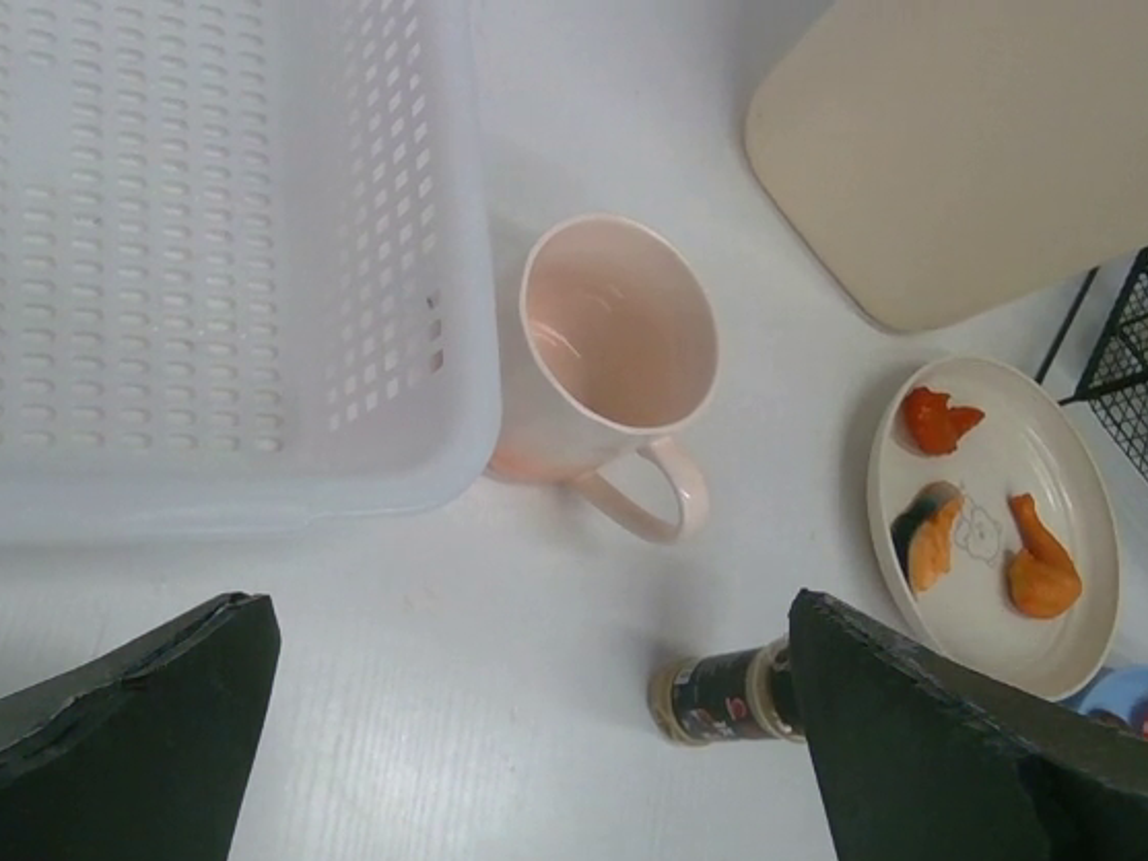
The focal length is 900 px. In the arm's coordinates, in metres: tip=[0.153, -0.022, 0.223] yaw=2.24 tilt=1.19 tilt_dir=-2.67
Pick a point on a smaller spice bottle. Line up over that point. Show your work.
Smaller spice bottle: at (722, 699)
Going straight down, the gripper lands at: (286, 688)
Offset right in the picture ~ 0.160 m
Offset up in the picture ~ -0.002 m
Picture right, in the arm's axes = (cos(yaw), sin(yaw)) = (cos(2.24), sin(2.24)) = (-0.620, 0.784)
Picture up, in the arm's axes = (-sin(yaw), cos(yaw)) = (-0.784, -0.620)
Move = offset right * picture right + offset up * picture up = 0.160 * (-0.620, 0.784) + (-0.002) * (-0.784, -0.620) = (-0.098, 0.127) m
Goal = tip + move = (0.153, -0.022) + (-0.098, 0.127) = (0.055, 0.105) m
Distance to move = sqrt((-0.098)**2 + 0.127**2) = 0.160 m
Lined up before the move (within 0.02 m)? 0.160 >= 0.02, so no
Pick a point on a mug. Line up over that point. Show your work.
Mug: at (606, 338)
Going straight down, the gripper lands at: (286, 688)
Offset right in the picture ~ 0.120 m
Offset up in the picture ~ 0.152 m
Picture right, in the arm's axes = (cos(yaw), sin(yaw)) = (cos(2.24), sin(2.24)) = (-0.620, 0.784)
Picture up, in the arm's axes = (-sin(yaw), cos(yaw)) = (-0.784, -0.620)
Move = offset right * picture right + offset up * picture up = 0.120 * (-0.620, 0.784) + 0.152 * (-0.784, -0.620) = (-0.194, 0.000) m
Goal = tip + move = (0.153, -0.022) + (-0.194, 0.000) = (-0.041, -0.022) m
Distance to move = sqrt((-0.194)**2 + 0.000**2) = 0.194 m
Lined up before the move (within 0.02 m)? 0.194 >= 0.02, so no
